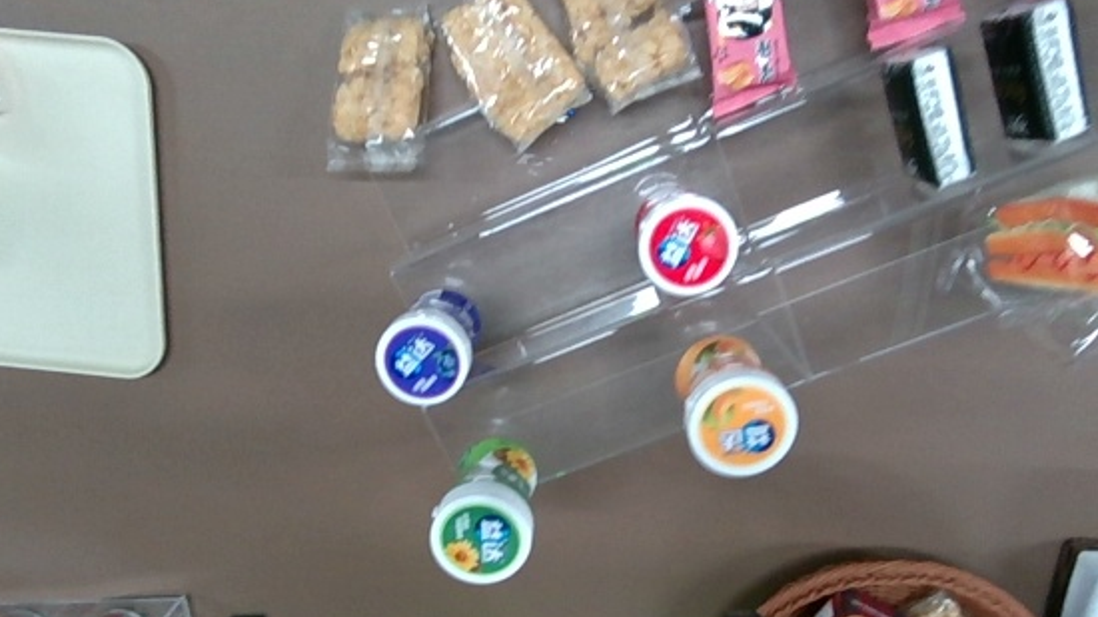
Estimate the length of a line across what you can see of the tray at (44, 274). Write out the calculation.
Physical size ≈ 27.0 cm
Opposite edges: (34, 32), (34, 368)
Size in the image = 368 − 32 = 336 px
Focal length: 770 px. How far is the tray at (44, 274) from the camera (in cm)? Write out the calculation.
Depth = focal length × physical size / size in the image = 770 × 27.0 / 336 = 61.9 cm
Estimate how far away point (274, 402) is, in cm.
65.1
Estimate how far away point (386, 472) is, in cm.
66.5
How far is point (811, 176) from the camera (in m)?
0.577
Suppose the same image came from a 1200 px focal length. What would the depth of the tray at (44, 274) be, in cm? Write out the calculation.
Depth = focal length × physical size / size in the image = 1200 × 27.0 / 336 = 96.4 cm
